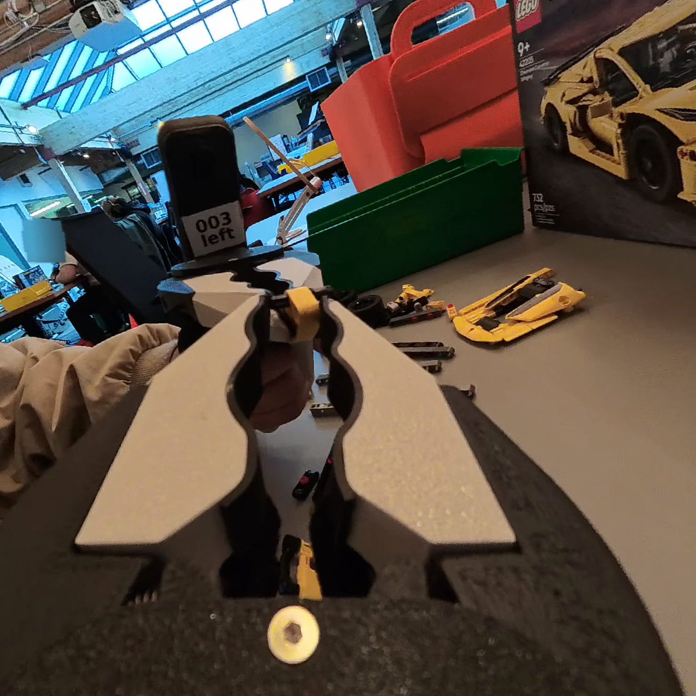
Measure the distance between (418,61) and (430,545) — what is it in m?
0.766

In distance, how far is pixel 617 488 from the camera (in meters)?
0.222

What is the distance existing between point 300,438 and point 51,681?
302 millimetres

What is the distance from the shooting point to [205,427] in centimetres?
8.1

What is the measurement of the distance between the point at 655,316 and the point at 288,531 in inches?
11.87

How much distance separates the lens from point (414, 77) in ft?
2.176

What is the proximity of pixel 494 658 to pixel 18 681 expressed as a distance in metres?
0.053

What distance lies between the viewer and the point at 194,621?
0.049 metres

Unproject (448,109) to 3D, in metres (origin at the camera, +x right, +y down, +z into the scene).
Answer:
(0.155, -0.386, 0.700)

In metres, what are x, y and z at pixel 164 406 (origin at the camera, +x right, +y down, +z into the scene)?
(-0.040, 0.012, 0.085)

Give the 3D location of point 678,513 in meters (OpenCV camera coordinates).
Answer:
(0.143, 0.073, 0.204)

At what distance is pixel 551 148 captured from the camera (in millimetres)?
490

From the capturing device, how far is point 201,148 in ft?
0.792

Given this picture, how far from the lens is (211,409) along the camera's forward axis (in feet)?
0.280

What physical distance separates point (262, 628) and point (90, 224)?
157.7 cm

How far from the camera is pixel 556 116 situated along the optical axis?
1.529ft

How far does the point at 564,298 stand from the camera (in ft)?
1.208
